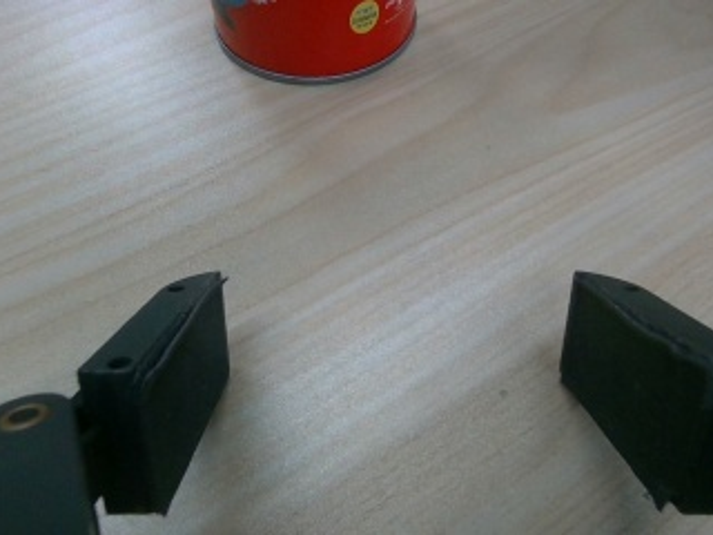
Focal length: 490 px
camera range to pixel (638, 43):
16.6 centimeters.
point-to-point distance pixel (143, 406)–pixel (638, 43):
18.8 centimeters.
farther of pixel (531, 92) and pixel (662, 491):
Pixel (531, 92).
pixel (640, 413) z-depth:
7.3 centimeters.
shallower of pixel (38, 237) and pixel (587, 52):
Pixel (38, 237).
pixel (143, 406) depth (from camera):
6.1 centimeters.
